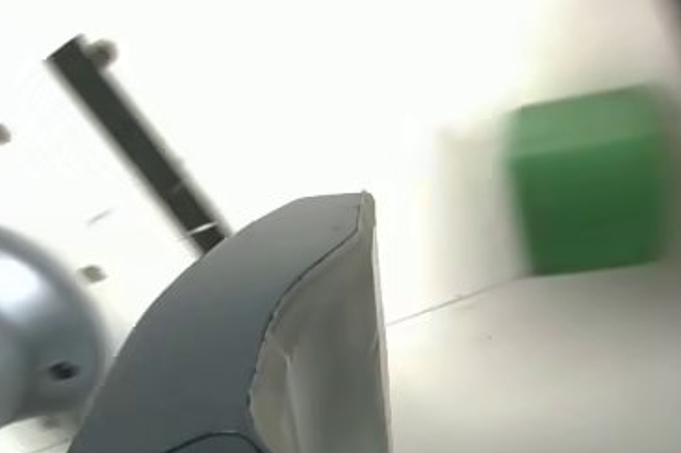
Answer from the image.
Any idea how wide the green cube is? Answer in centimetres.
4.0 centimeters.
How far into the scene is the black strip at pixel (197, 221), counting from the camera? Answer in centimetres.
28.1 centimeters.
How far off is the green cube from whoever took this picture? Answer in centimetres.
19.4 centimeters.
